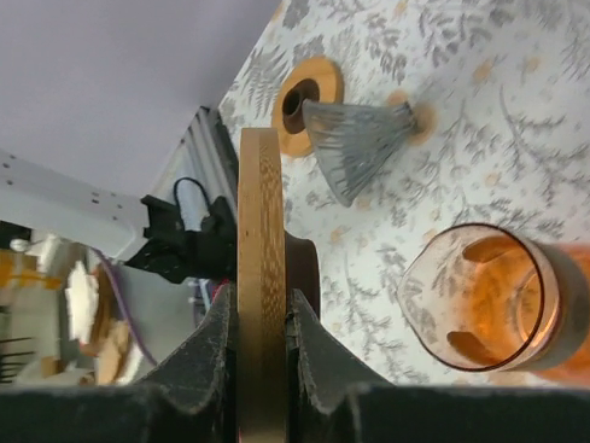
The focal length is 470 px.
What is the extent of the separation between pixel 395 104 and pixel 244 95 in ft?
1.00

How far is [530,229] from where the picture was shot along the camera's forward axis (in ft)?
1.13

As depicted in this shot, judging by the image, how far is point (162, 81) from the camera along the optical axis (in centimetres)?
77.0

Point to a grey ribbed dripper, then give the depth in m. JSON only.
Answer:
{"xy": [360, 138], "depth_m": 0.424}

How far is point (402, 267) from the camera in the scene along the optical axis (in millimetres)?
425

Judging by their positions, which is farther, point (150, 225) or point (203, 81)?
point (203, 81)

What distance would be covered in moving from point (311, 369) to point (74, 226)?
0.46 meters

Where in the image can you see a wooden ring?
(262,216)

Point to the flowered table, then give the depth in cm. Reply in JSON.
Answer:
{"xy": [562, 95], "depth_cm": 34.6}

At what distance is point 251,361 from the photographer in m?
0.11

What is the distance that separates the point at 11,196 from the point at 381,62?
387mm

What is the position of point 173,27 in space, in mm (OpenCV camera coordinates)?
(-184, -291, 711)

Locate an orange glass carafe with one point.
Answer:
(502, 313)

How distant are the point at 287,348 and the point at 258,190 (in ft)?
0.14

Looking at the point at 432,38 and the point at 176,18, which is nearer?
the point at 432,38

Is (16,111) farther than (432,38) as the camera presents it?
Yes

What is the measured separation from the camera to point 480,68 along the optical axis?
0.40m

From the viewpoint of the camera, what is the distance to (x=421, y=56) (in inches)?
18.00

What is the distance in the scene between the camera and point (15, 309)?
504.1 cm

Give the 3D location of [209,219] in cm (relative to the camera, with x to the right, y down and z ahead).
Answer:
(-12.6, -0.3, 69.2)

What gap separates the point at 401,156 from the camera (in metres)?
0.45
